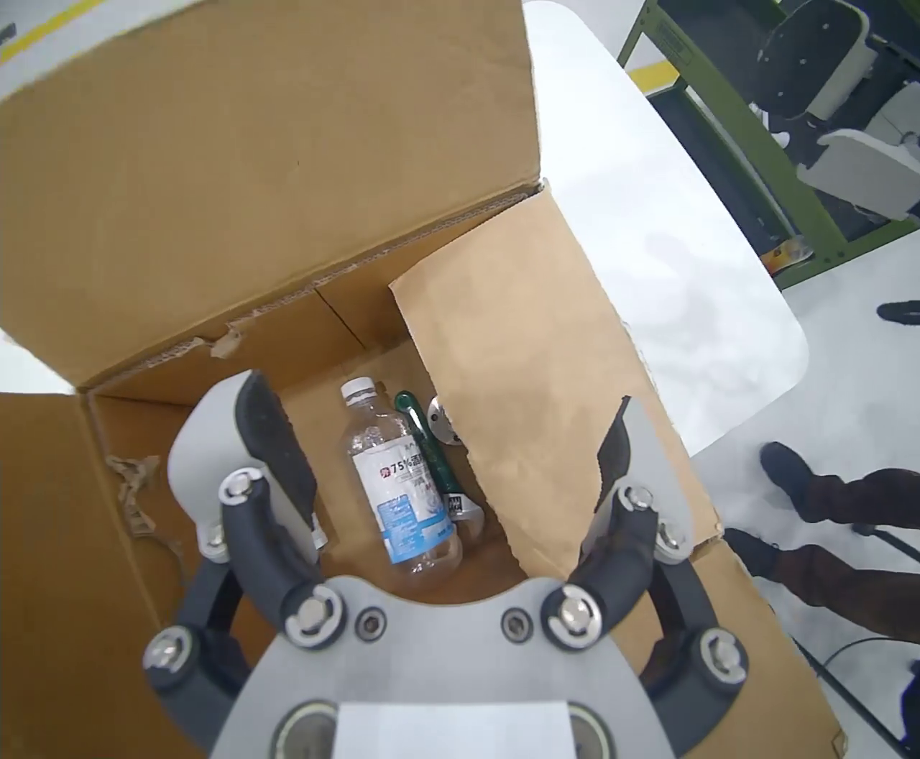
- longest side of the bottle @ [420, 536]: 7 inches
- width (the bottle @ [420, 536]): 2 inches
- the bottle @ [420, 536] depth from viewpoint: 11 inches
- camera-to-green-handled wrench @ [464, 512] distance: 13 inches
